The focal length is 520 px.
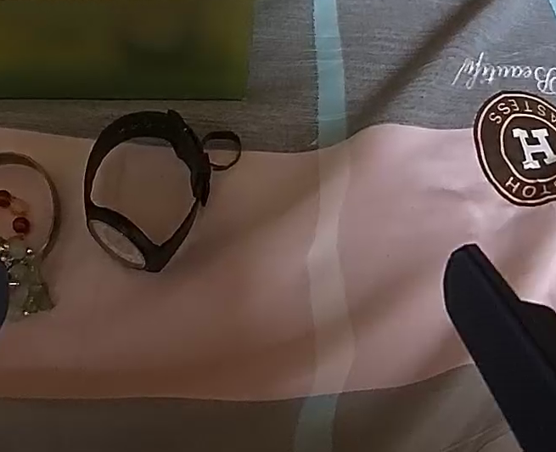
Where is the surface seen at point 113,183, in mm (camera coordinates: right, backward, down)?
(-76, -233, -18)

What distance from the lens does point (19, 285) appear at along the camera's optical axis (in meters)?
0.206

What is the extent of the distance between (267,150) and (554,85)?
0.196 meters

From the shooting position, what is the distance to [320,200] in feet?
0.793

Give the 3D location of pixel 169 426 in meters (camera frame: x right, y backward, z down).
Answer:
(-0.040, -0.193, 0.081)

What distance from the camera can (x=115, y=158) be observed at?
0.239 meters

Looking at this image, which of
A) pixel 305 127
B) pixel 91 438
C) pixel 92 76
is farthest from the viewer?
pixel 305 127

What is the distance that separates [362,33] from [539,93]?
12.0 cm

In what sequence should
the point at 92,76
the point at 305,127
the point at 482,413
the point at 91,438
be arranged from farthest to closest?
the point at 305,127
the point at 92,76
the point at 482,413
the point at 91,438

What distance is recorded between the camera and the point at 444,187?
255 mm

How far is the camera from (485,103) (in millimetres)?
281

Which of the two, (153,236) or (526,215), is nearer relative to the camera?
(153,236)

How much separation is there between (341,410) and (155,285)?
0.305ft

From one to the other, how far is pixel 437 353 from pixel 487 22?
212mm

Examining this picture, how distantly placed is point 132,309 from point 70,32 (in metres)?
0.123

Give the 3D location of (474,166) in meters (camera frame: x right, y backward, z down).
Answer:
(0.105, -0.263, -0.028)

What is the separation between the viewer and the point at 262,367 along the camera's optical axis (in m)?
0.208

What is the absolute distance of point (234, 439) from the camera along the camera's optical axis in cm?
19.5

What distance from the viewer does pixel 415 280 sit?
23.2cm

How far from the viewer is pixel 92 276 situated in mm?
214

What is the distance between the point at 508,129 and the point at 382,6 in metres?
0.112

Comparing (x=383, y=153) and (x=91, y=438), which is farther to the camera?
(x=383, y=153)
